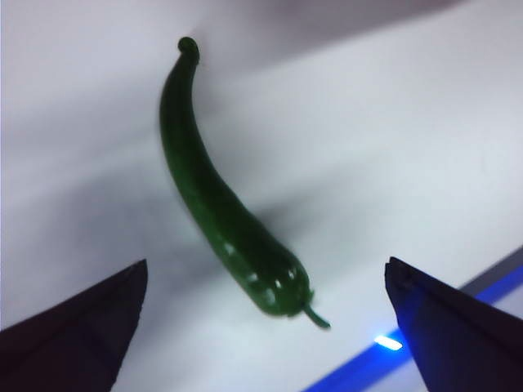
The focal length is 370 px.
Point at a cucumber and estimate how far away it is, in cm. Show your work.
Position in the image: (219, 197)
Edges: (167, 77), (283, 317)
Apparent size = sqrt((283 - 167)**2 + (317 - 77)**2) = 267 px
Real size ~ 13.9 cm
Distance from the camera = focal length * real size / apparent size = 370 * 13.9 / 267 = 19.3 cm
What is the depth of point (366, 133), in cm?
23.6
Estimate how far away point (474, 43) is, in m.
0.257
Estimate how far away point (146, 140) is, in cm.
20.9
